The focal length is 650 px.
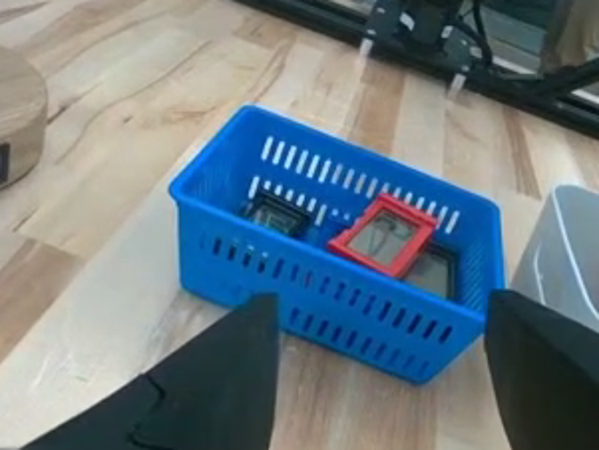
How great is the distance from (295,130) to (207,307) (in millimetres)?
114

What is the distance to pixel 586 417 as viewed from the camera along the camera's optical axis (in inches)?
2.86

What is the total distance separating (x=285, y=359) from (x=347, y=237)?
0.064 meters

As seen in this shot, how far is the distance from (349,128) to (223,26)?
0.646ft

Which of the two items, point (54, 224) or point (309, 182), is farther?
point (309, 182)

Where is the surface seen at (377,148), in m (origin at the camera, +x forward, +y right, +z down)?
(0.511, 0.062, -0.061)

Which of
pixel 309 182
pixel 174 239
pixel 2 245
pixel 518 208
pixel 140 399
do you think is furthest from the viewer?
pixel 518 208

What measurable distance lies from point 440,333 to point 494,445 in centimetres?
6.1

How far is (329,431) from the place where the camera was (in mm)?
270

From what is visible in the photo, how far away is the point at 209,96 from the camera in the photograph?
19.62 inches

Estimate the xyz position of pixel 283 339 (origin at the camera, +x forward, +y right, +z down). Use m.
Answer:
(0.306, -0.007, 0.054)

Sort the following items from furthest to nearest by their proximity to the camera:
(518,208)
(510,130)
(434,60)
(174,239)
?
(434,60)
(510,130)
(518,208)
(174,239)

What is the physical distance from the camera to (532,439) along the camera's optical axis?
0.286 feet

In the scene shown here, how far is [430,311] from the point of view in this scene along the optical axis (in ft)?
0.883

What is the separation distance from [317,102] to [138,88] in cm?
15.5

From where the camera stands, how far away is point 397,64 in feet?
2.308

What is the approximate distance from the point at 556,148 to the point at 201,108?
0.371 meters

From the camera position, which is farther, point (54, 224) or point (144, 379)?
point (54, 224)

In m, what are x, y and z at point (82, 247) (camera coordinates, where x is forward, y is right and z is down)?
(0.317, -0.104, 0.011)

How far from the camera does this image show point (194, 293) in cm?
31.0

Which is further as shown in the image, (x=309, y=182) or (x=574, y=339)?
(x=309, y=182)

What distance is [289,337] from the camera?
1.012 ft

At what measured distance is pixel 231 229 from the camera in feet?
0.896
